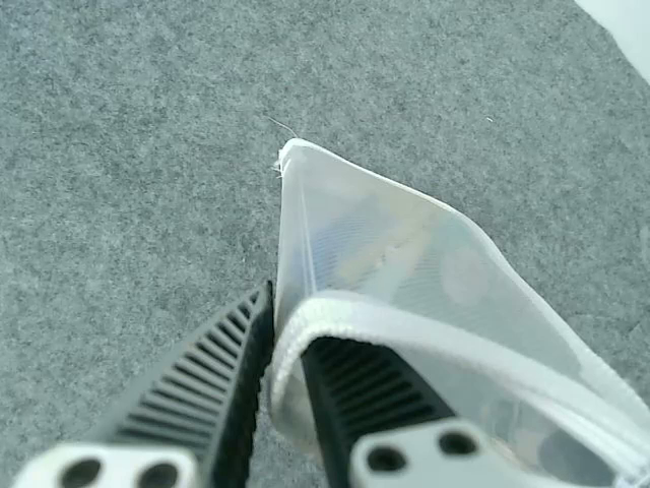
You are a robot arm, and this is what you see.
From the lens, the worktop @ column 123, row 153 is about 25.9 cm away.
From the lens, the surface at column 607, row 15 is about 33.7 cm away.
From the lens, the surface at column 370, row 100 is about 29.5 cm away.
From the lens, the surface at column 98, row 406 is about 23.4 cm away.
